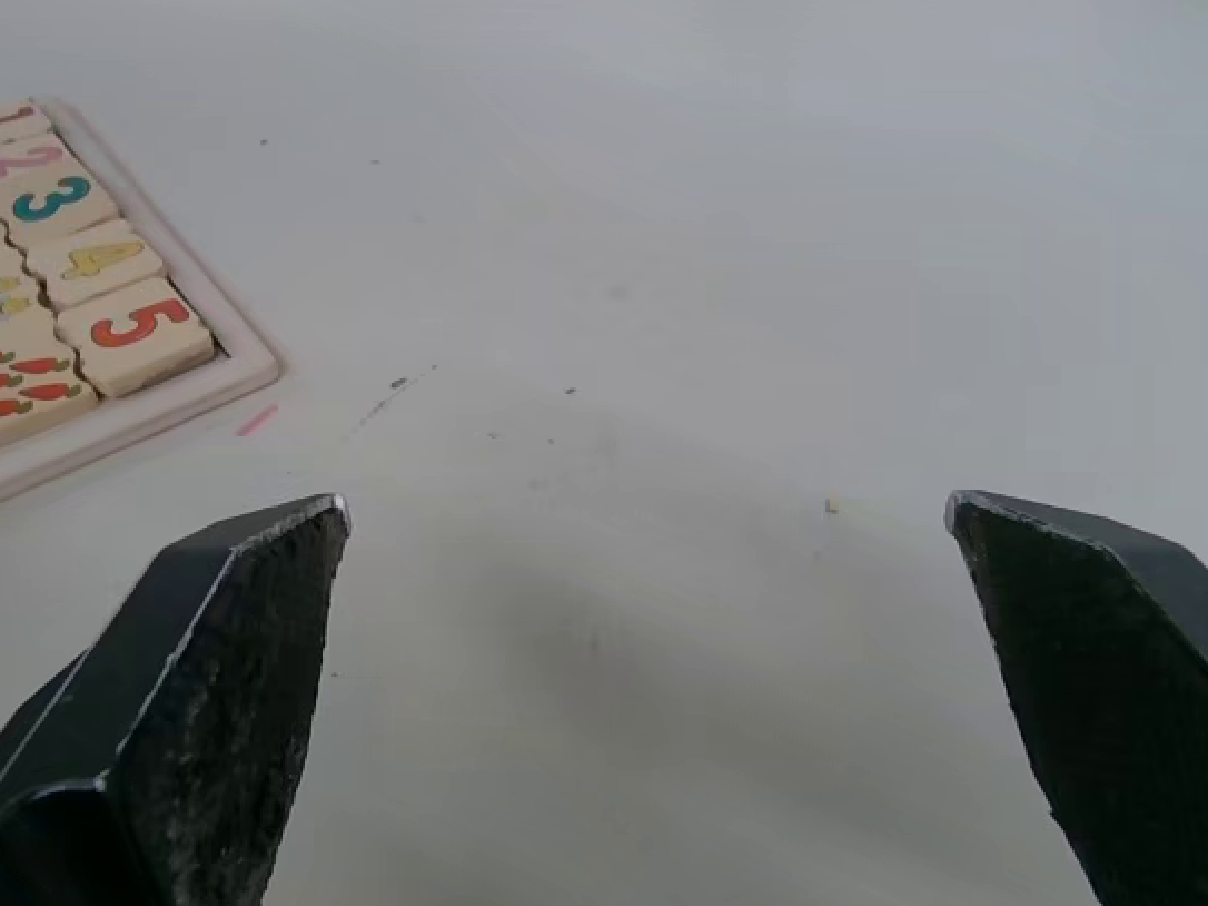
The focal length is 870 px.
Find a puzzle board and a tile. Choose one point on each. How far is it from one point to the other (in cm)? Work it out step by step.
Puzzle board: pixel (41, 326), depth ~ 21.0 cm
Tile: pixel (134, 337), depth ~ 20.3 cm
Offset in the image plane ~ 2.6 cm
Depth offset = 21.0 - 20.3 = 0.7 cm
Total distance = sqrt(offset in the image plane**2 + depth offset**2) = sqrt(2.6**2 + 0.7**2) = 2.7 cm
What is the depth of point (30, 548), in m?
0.165
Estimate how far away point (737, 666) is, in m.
0.140
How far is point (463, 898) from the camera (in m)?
0.107
